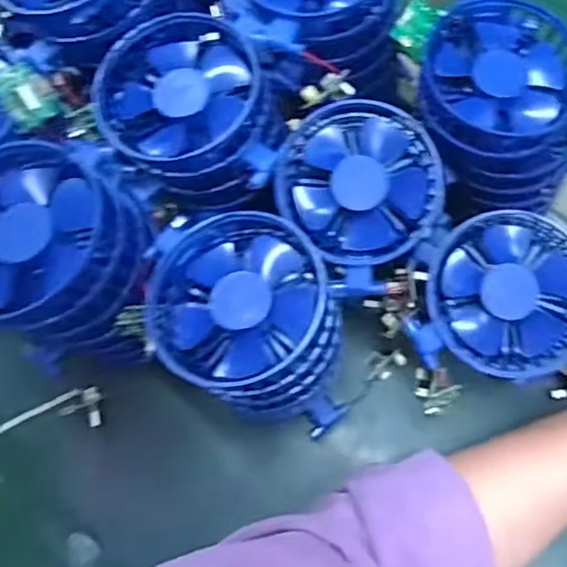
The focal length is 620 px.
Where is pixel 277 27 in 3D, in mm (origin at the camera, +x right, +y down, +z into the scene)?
(-3, -141, 327)

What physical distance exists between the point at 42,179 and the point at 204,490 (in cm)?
23.0

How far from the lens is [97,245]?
32.5 cm

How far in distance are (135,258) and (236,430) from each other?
0.15m

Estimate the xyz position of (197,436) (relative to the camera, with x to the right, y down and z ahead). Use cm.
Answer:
(-5.4, 9.7, 44.8)

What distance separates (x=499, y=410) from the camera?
1.418 feet

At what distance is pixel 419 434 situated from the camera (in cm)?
44.2

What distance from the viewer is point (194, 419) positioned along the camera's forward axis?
1.466 ft

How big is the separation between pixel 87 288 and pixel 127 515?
18.8cm

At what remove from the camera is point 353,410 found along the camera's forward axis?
44.9 centimetres

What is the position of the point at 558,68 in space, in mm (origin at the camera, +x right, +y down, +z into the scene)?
(161, -125, 334)

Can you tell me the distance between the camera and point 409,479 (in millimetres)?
374

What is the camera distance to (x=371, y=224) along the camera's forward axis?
34.9 cm

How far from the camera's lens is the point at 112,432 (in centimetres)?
45.4

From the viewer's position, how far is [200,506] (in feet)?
1.46

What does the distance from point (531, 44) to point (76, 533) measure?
41.6 cm

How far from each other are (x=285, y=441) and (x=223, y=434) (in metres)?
0.04
